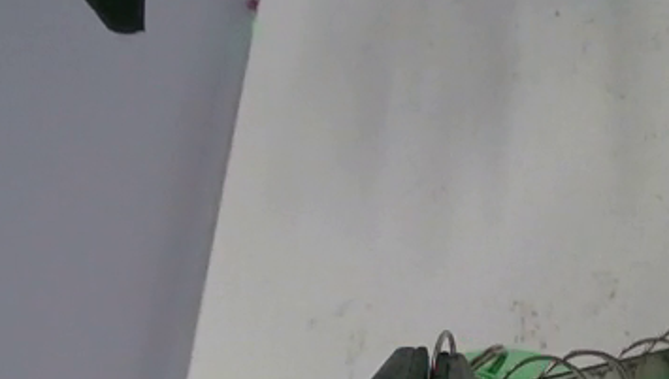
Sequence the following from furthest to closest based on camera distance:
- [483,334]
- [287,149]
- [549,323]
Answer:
[287,149]
[483,334]
[549,323]

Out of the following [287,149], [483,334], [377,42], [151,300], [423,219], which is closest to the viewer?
[483,334]

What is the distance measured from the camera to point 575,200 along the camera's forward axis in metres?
0.44

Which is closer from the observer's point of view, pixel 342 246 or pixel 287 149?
pixel 342 246

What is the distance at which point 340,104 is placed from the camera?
66.9 centimetres

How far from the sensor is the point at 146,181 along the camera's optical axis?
77.7 cm

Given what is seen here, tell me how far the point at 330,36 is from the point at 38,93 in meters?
0.25

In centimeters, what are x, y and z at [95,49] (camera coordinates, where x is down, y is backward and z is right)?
(-12.0, -77.5, -20.6)

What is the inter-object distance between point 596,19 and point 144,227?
44.9cm

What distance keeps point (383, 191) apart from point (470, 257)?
0.11 m

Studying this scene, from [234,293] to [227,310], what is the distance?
15 millimetres

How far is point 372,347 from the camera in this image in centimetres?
52.8

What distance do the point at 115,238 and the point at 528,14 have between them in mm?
408

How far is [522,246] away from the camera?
462 mm

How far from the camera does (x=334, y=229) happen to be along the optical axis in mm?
611

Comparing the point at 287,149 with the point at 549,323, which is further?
the point at 287,149

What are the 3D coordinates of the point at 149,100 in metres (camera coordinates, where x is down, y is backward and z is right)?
(-0.080, -0.800, -0.166)

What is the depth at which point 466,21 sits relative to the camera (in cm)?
58.6

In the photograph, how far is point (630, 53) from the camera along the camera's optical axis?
45.5 cm

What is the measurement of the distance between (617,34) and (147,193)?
46.0cm

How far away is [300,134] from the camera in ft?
2.30

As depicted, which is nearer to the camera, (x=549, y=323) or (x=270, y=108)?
(x=549, y=323)

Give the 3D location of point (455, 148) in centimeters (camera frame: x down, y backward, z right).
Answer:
(-2.7, -54.0, 8.1)
